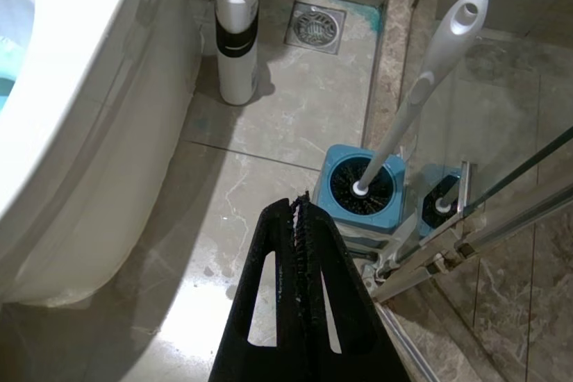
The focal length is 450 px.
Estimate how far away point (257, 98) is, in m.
0.769
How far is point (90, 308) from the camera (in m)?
0.661
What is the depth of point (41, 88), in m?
0.310
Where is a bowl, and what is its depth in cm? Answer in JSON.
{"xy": [80, 126], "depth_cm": 33.5}
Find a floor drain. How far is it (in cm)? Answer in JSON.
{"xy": [316, 23], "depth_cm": 81.7}
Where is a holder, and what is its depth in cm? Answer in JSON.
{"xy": [362, 188], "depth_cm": 53.8}
